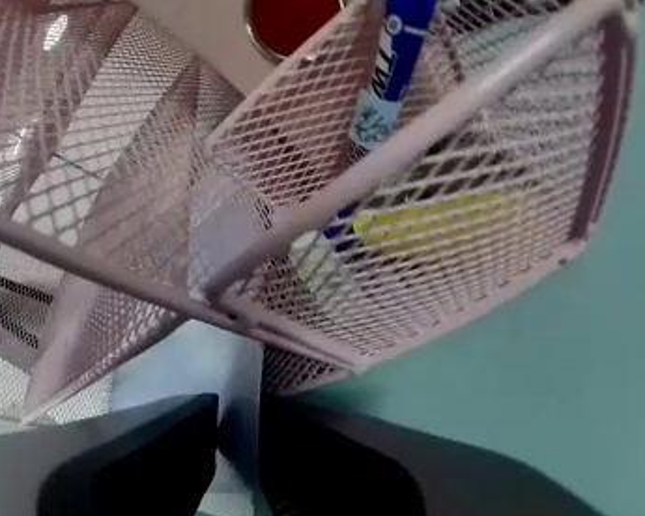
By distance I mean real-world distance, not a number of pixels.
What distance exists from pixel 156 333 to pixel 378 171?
0.053 metres

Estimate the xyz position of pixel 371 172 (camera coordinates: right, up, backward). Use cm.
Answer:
(0.7, 1.1, -3.7)

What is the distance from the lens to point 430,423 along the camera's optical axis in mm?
89

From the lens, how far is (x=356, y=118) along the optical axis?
80 millimetres

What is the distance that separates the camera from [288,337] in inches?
2.67

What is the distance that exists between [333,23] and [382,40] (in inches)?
0.56

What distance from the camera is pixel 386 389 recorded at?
0.333 ft

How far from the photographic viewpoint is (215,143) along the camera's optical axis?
80 millimetres

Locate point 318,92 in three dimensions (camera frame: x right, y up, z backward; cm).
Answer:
(0.1, 4.9, -7.8)

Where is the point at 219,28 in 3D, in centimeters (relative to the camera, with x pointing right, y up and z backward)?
(-2.4, 6.4, -6.1)

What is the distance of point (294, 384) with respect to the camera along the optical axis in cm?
11.6

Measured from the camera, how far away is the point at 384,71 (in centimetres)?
6.6

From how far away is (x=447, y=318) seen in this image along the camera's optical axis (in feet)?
0.302

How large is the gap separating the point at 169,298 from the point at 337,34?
3.09 inches

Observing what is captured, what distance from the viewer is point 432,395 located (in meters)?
0.093
